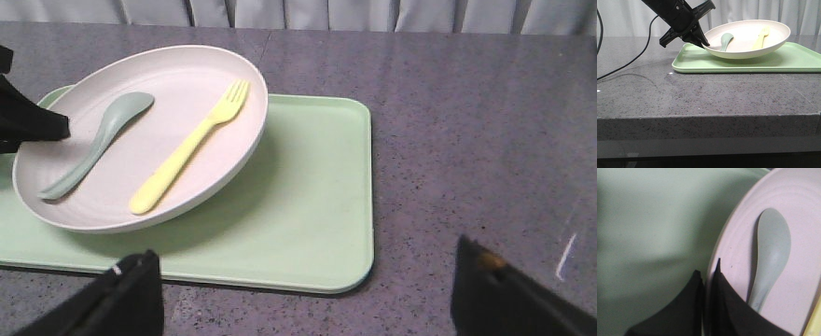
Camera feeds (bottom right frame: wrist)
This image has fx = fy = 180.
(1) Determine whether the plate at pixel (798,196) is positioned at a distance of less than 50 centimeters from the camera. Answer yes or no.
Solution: Yes
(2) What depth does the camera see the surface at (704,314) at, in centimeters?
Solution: About 11 centimeters
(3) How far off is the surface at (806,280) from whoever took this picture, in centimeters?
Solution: About 21 centimeters
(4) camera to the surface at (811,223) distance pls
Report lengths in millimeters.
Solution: About 202 millimeters
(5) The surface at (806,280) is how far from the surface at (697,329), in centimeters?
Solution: About 17 centimeters
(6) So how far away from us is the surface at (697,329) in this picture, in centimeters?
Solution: About 8 centimeters
